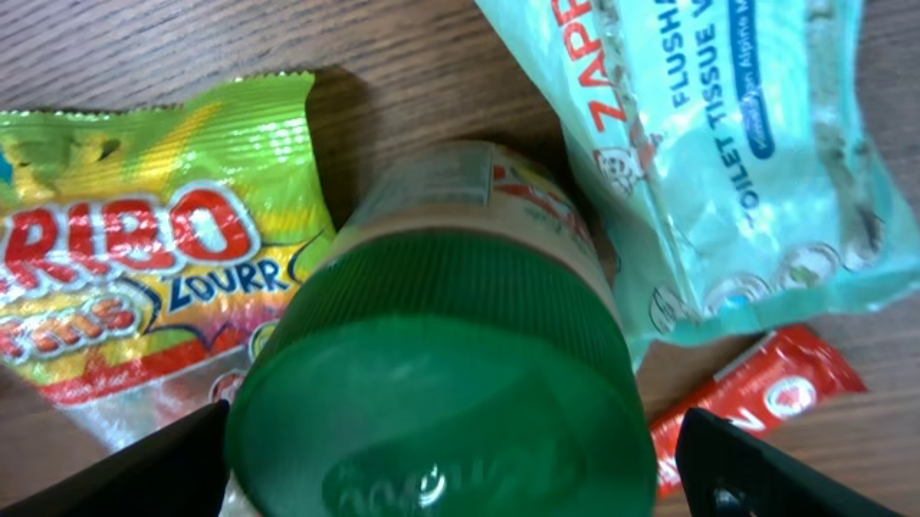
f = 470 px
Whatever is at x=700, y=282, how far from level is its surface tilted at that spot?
10°.
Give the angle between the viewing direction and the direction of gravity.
29°.
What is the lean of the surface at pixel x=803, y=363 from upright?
80°.
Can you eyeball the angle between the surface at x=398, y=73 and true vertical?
90°.
